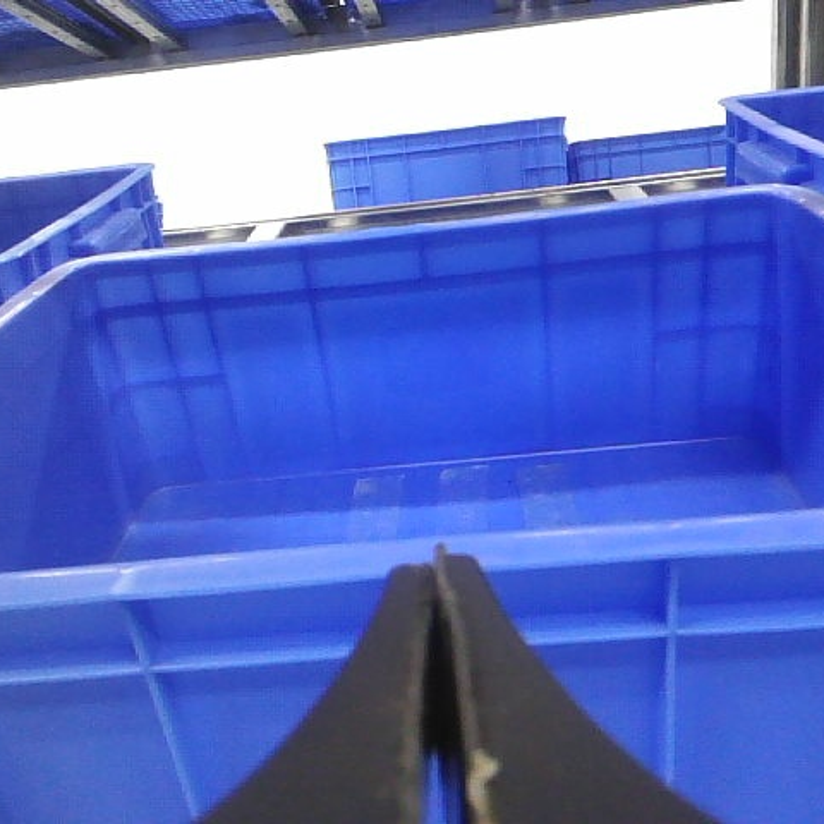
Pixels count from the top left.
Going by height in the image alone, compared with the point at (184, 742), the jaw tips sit higher.
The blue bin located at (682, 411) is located 43.6 centimeters from the end effector's fingertips.
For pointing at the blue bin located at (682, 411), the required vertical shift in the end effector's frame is down.
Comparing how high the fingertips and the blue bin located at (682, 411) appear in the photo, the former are lower.
